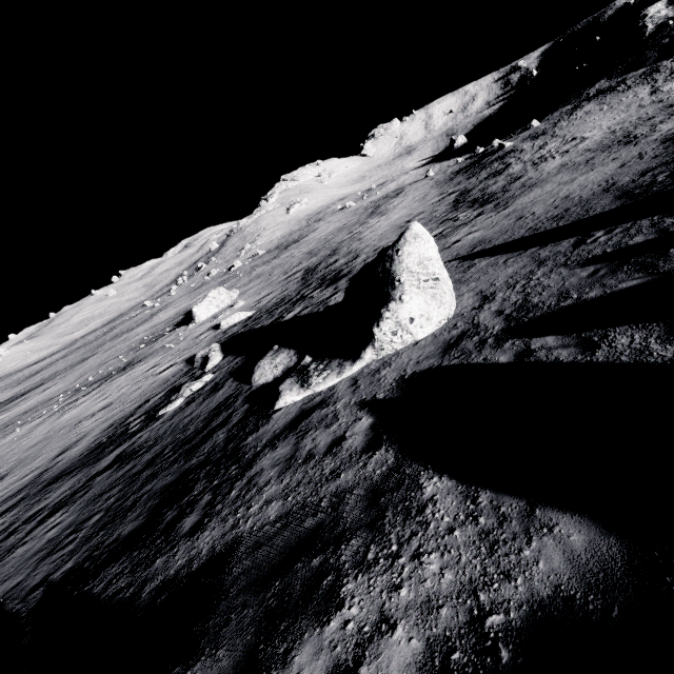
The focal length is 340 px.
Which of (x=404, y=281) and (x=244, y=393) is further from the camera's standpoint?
(x=244, y=393)

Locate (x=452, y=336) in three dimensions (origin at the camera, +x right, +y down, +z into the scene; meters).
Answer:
(2.97, -0.01, 8.69)

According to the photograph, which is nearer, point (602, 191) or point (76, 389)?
point (602, 191)

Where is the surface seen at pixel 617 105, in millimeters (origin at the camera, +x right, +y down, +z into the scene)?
(28238, -23258, 33906)

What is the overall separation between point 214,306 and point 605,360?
120 ft

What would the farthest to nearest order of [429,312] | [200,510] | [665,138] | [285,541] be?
1. [665,138]
2. [429,312]
3. [200,510]
4. [285,541]

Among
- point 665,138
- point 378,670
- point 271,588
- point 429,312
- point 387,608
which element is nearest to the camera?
point 378,670

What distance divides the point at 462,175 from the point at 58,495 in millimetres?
51159

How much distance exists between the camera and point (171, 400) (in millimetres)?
16844

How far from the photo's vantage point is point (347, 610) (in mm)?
3721

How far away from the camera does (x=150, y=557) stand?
6863 millimetres

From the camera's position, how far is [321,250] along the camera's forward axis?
43.8 meters

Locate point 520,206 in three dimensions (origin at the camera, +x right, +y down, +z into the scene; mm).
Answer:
(10046, -7110, 18422)

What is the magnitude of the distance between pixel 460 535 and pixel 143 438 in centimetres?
1408

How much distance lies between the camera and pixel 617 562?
3070mm

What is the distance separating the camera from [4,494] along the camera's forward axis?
53.6ft

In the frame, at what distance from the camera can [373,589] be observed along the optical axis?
382 cm

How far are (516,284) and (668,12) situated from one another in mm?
77096

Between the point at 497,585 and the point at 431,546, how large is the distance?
2.65 ft

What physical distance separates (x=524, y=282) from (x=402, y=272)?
339 centimetres

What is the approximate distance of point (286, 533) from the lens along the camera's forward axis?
5.44 m

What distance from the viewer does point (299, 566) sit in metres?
4.64

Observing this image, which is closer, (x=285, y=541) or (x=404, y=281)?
(x=285, y=541)
